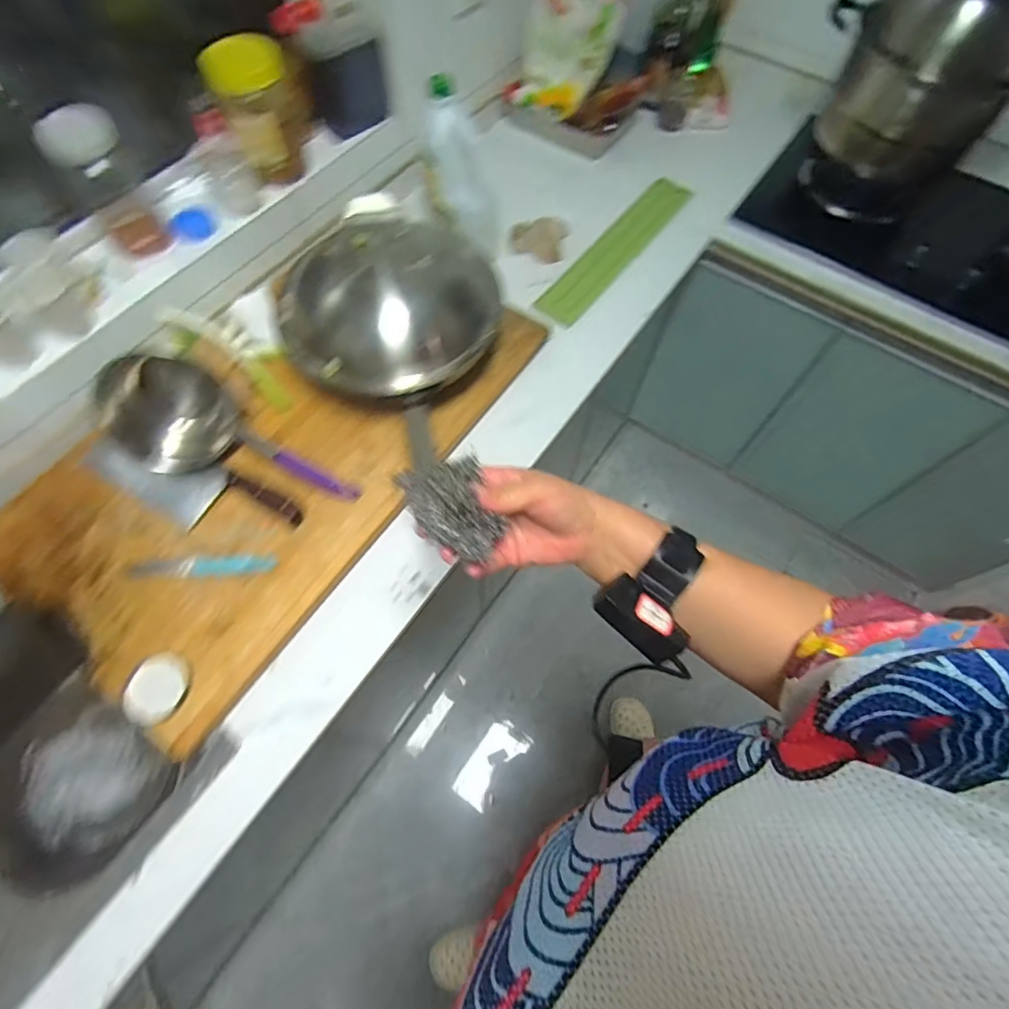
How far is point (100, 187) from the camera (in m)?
0.677
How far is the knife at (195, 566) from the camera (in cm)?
67.0
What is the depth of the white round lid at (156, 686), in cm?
60.6
